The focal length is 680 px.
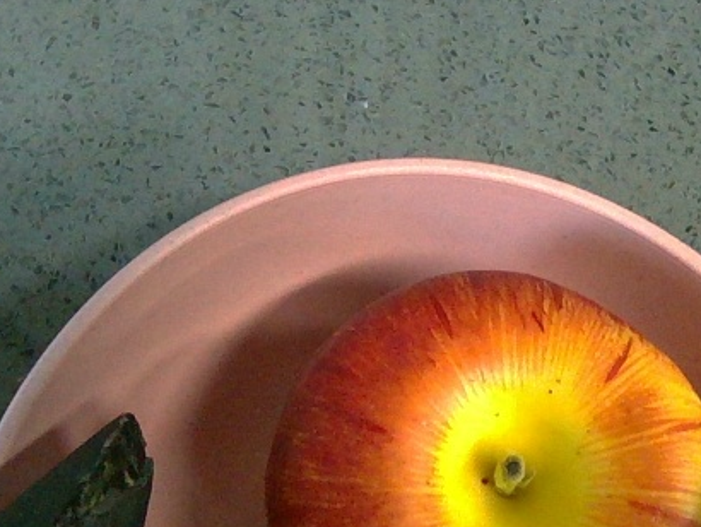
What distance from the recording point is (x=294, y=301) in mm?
135

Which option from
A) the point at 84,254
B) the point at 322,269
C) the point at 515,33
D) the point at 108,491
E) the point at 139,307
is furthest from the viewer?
the point at 515,33

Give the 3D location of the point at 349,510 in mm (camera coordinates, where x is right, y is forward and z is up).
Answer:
(0, 86, -31)

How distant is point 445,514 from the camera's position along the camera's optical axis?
3.33 inches

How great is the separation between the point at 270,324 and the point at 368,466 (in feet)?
0.178

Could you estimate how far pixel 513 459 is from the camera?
0.285ft

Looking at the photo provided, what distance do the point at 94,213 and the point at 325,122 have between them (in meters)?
0.065

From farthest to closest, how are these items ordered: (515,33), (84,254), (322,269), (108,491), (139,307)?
(515,33) > (84,254) > (322,269) > (139,307) > (108,491)

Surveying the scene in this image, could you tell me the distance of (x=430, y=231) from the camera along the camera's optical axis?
12.5 centimetres

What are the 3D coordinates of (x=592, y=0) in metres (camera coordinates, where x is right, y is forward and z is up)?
(0.074, 0.207, 0.080)

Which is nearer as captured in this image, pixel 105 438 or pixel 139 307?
pixel 105 438

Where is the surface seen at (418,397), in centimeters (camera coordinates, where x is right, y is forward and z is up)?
(0.9, 9.1, -1.8)

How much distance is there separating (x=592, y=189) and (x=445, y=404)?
0.110m

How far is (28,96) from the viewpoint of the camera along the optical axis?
0.190 m

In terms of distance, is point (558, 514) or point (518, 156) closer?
point (558, 514)

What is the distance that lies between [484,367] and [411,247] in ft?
0.133

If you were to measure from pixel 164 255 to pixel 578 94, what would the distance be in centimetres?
13.4

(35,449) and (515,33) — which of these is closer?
(35,449)

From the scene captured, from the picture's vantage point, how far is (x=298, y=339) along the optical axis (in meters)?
0.142

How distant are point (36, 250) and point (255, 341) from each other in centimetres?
7.0

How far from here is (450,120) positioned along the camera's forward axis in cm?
18.7

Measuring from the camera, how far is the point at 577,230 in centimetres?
11.7

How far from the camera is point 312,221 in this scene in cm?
11.9
